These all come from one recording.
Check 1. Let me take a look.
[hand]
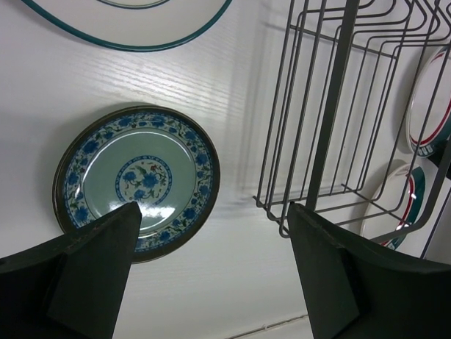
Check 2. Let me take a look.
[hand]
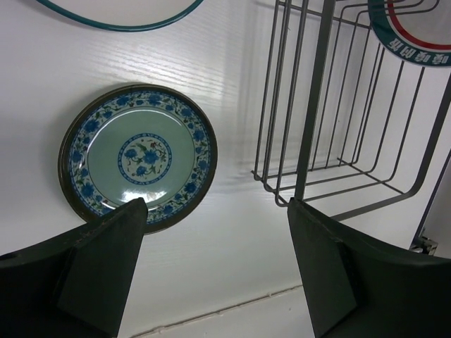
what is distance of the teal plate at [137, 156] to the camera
271 millimetres
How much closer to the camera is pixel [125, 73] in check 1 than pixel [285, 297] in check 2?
256 millimetres
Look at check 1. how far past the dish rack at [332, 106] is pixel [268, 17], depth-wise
60 millimetres
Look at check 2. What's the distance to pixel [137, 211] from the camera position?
139 millimetres
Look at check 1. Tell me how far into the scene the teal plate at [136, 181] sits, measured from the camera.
267 millimetres
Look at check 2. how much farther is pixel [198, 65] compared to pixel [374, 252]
200 millimetres
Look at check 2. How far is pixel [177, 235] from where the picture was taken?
330 millimetres
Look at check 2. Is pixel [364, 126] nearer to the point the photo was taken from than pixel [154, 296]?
no
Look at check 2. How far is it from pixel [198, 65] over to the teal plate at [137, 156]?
109 millimetres
